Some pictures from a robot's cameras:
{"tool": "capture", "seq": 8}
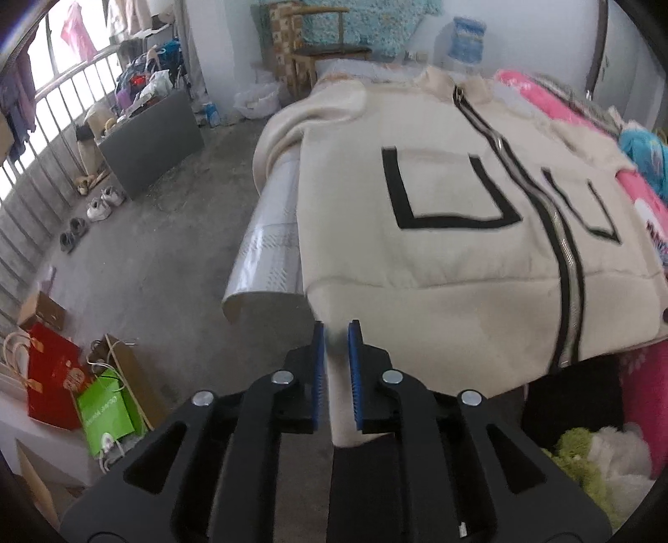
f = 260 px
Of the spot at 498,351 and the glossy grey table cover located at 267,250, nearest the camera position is the spot at 498,351.
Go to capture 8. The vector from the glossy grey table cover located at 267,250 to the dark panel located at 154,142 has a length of 1340 millimetres.
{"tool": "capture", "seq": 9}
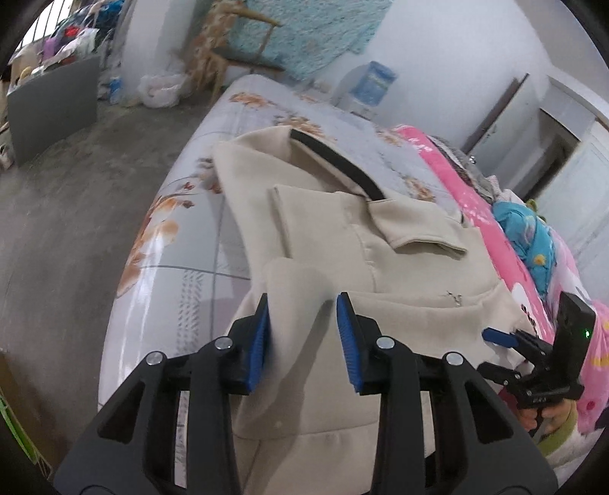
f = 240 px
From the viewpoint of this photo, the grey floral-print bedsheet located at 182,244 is 149 millimetres away.
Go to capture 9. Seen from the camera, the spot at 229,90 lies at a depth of 403 millimetres.
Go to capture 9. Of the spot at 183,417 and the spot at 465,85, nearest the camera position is the spot at 183,417.
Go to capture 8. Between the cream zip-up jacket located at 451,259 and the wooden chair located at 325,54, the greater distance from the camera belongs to the wooden chair.
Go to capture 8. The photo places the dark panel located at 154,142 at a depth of 966 millimetres.
